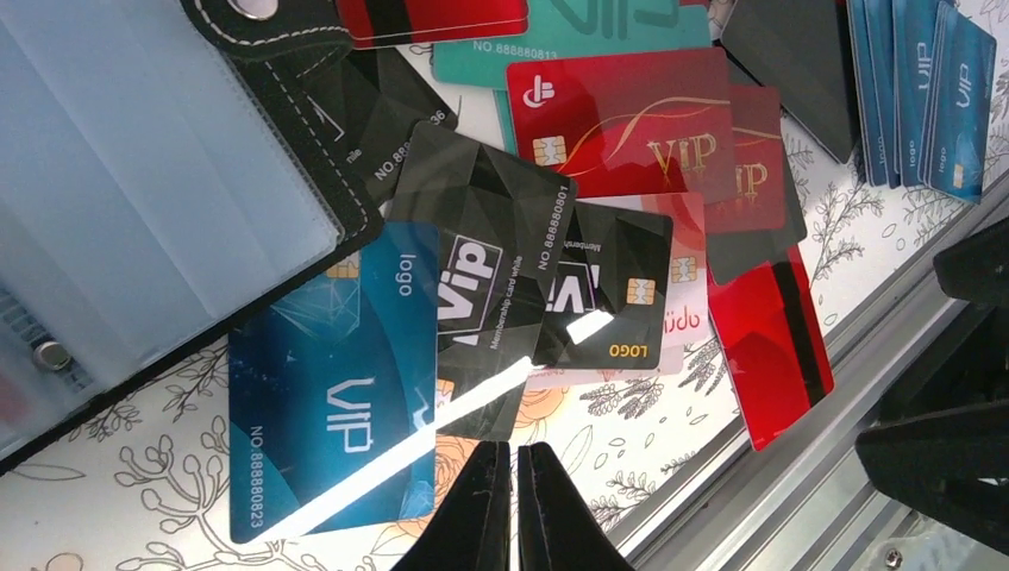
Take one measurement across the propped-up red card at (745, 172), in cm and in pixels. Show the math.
True size ≈ 5.4 cm
Opposite edges: (745, 86), (745, 230)
Apparent size = 230 - 86 = 144 px
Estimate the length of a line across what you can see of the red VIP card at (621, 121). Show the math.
True size ≈ 4.5 cm
Opposite edges: (616, 56), (627, 193)
Apparent size = √((627 - 616)² + (193 - 56)²) = 137 px
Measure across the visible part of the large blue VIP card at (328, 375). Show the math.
True size ≈ 5.0 cm
Opposite edges: (278, 301), (380, 453)
Apparent size = √((380 - 278)² + (453 - 301)²) = 183 px
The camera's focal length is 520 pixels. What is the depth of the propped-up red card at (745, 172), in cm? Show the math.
Distance from the camera = focal length × true size / apparent size = 520 × 5.4 / 144 = 19.5 cm
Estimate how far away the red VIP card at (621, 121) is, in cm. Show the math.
Distance from the camera = focal length × true size / apparent size = 520 × 4.5 / 137 = 17.1 cm
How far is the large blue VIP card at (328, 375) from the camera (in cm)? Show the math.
Distance from the camera = focal length × true size / apparent size = 520 × 5.0 / 183 = 14.2 cm
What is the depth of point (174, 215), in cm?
11.3
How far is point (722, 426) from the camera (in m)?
0.201
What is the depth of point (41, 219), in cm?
10.3
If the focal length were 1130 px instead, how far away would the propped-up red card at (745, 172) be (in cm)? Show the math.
Distance from the camera = focal length × true size / apparent size = 1130 × 5.4 / 144 = 42.4 cm
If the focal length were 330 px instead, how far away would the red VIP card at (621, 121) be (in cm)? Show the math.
Distance from the camera = focal length × true size / apparent size = 330 × 4.5 / 137 = 10.8 cm
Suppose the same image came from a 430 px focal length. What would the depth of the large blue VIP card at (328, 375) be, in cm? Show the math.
Distance from the camera = focal length × true size / apparent size = 430 × 5.0 / 183 = 11.7 cm
